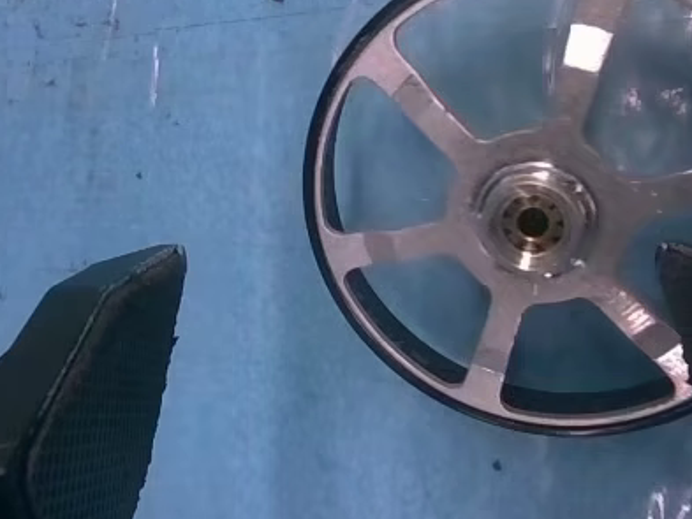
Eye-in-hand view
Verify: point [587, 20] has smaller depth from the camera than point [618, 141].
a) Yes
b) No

a

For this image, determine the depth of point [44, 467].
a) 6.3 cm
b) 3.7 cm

a

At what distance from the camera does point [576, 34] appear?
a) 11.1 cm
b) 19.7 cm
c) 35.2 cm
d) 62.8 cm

a

